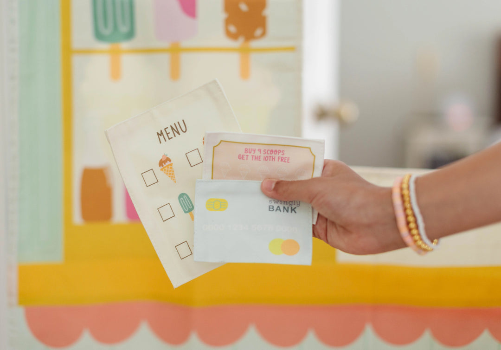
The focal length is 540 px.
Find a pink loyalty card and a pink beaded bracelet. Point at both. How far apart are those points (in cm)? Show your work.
Pink loyalty card: at (262, 157), depth ≈ 44.0 cm
Pink beaded bracelet: at (402, 217), depth ≈ 40.8 cm
Difference across the image ≈ 11.5 cm
Depth difference = 44.0 − 40.8 = 3.2 cm
Distance = √(difference across the image² + depth difference²) = √(11.5² + 3.2²) = 11.9 cm
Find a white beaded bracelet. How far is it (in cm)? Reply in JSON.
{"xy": [418, 213], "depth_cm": 40.3}
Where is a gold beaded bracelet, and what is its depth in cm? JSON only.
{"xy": [411, 216], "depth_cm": 40.5}
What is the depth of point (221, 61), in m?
0.522
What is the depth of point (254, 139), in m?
0.434
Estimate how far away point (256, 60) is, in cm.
52.1
